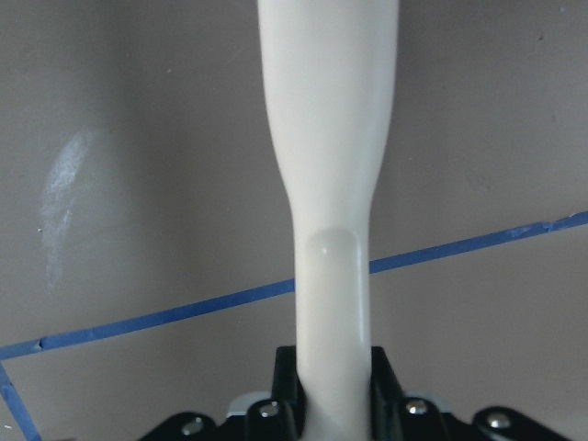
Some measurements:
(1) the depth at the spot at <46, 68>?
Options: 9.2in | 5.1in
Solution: 9.2in
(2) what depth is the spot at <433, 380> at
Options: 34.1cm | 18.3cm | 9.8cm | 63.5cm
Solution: 34.1cm
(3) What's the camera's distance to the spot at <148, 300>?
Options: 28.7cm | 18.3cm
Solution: 28.7cm
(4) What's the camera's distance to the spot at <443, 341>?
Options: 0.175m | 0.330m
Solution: 0.330m
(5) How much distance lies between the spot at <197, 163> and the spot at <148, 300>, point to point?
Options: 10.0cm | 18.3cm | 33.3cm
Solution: 10.0cm
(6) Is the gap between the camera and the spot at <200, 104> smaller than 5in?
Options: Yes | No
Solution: No
